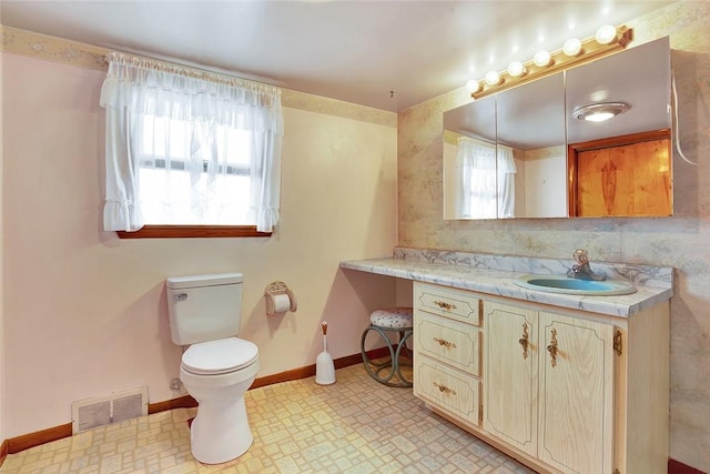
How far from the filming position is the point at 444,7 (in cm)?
157

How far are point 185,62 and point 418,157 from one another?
1.75m

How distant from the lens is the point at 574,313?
1363mm

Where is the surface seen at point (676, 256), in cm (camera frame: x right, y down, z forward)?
(142, 9, 154)

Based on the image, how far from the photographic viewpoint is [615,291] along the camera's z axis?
54.6 inches

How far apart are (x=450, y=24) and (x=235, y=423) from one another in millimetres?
2240

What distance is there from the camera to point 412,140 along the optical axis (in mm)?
2895

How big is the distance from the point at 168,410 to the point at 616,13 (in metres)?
3.17

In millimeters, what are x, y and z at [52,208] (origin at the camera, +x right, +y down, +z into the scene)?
(-1578, -151, 1821)

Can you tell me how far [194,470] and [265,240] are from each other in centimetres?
133

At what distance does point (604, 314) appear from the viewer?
4.19 ft

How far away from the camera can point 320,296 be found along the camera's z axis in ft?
8.77

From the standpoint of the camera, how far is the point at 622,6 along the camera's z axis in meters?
1.55

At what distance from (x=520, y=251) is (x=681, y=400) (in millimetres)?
975

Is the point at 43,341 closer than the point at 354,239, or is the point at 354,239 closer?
the point at 43,341

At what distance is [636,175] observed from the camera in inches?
64.1

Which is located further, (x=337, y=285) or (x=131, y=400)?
(x=337, y=285)

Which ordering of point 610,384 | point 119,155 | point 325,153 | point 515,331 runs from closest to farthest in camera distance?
point 610,384
point 515,331
point 119,155
point 325,153

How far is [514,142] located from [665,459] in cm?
170

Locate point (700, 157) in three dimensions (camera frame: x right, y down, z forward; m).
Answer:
(1.47, -0.34, 1.49)

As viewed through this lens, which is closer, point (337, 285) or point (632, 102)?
point (632, 102)

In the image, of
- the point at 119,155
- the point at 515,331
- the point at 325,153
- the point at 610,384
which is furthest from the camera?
the point at 325,153

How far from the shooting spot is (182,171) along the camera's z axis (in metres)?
2.10
